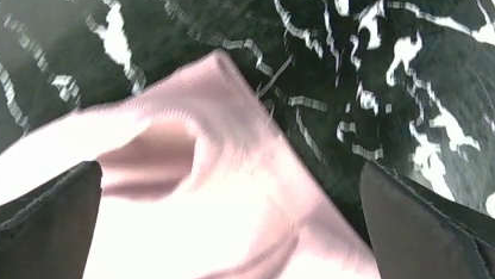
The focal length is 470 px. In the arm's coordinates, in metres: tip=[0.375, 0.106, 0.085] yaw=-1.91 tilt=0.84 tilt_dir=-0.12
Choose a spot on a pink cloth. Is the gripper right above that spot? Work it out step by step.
Pink cloth: at (227, 274)
Spot straight below the gripper: (266, 147)
Error right in the image ≈ -0.018 m
Error up in the image ≈ -0.060 m
Image right, in the arm's axes = (cos(yaw), sin(yaw)) = (cos(-1.91), sin(-1.91)) = (-0.333, -0.943)
Image up, in the arm's axes = (-sin(yaw), cos(yaw)) = (0.943, -0.333)
Move = error right × image right + error up × image up = -0.018 × (-0.333, -0.943) + (-0.060) × (0.943, -0.333) = (-0.051, 0.037) m
Target = tip + move = (0.375, 0.106) + (-0.051, 0.037) = (0.324, 0.143) m
Length of the move = √((-0.051)² + 0.037²) = 0.063 m
Lined up (within 0.02 m)? 0.063 ≥ 0.02, so no
